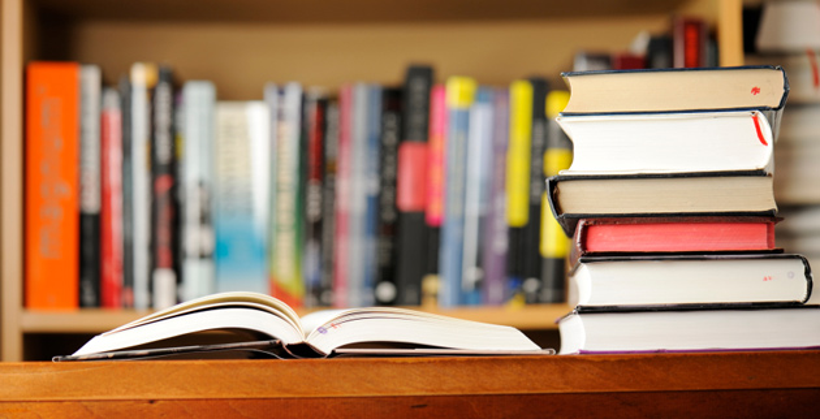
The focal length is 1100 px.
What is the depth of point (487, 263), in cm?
108.1
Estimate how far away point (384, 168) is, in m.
1.091
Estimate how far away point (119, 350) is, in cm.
73.3
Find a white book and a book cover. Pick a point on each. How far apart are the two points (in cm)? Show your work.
White book: pixel (141, 180), depth ≈ 107.0 cm
Book cover: pixel (52, 186), depth ≈ 105.5 cm
Difference in the image plane ≈ 8.1 cm
Depth difference = 107.0 − 105.5 = 1.5 cm
Distance = √(difference in the image plane² + depth difference²) = √(8.1² + 1.5²) = 8.2 cm
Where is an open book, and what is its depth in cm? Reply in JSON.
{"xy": [301, 331], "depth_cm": 74.7}
